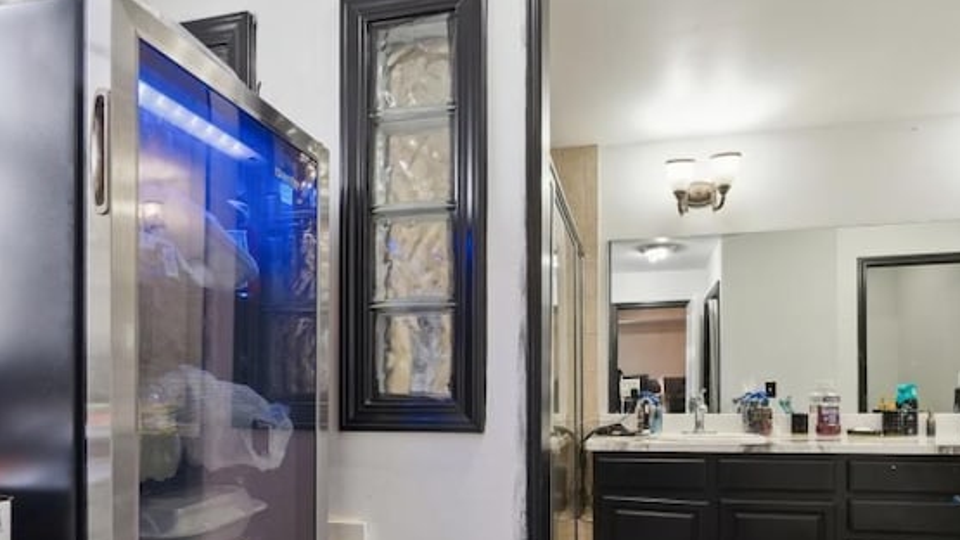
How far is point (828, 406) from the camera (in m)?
2.69
